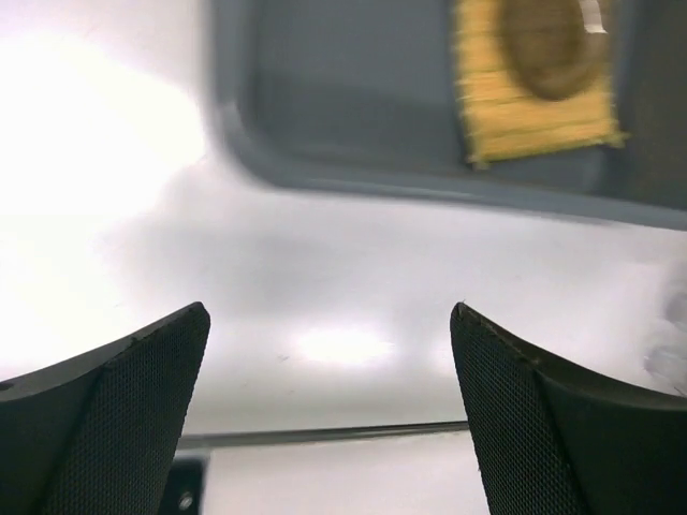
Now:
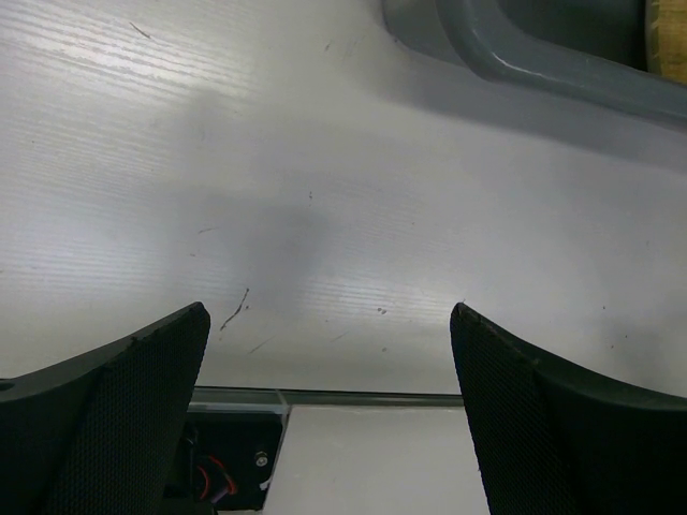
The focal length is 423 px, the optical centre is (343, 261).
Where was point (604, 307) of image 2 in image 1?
hidden
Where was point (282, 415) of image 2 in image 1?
[204, 459]
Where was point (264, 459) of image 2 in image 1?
[190, 500]
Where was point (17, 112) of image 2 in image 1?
out of view
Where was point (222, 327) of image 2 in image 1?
hidden
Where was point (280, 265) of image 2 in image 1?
hidden
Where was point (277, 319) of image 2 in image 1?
hidden
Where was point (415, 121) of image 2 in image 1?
[286, 202]
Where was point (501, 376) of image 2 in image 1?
on the gripper
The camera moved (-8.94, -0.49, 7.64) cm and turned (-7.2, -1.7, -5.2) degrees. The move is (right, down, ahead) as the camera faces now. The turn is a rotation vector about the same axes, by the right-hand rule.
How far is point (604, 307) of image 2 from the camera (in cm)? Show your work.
Match in image 1: hidden, so can't triangulate
Depth by eye ≈ 45.7 cm
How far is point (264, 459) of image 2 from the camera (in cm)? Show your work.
Match in image 1: (190, 500)
Lens distortion: small
With the camera's turn undone = (190, 500) rotated by (7.2, 1.7, 5.2) degrees = (195, 419)
Parallax in x = 195 - 264 = -69 px
Pixels from centre = 195 - 343 = -148 px
Depth = (focal length × move right - pixels from centre × move ahead) / parallax = (423 × (-8.94) - (-148) × 7.64) / (-69) = (-3781.62 - (-1130.72)) / (-69) = -2650.9 / (-69) = 38.4 cm
